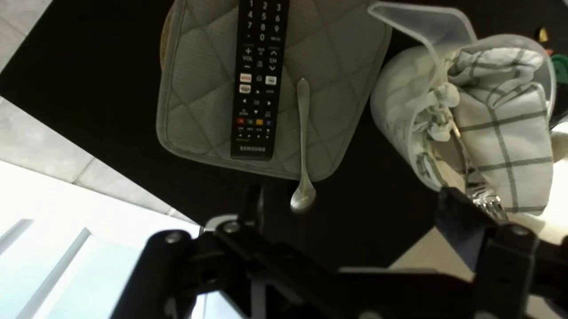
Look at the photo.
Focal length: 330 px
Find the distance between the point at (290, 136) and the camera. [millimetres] 356
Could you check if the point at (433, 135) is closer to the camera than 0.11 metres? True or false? False.
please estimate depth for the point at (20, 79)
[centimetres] 30.7
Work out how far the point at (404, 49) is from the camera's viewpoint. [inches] 13.7
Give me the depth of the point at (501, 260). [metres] 0.092
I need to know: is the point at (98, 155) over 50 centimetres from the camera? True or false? False.
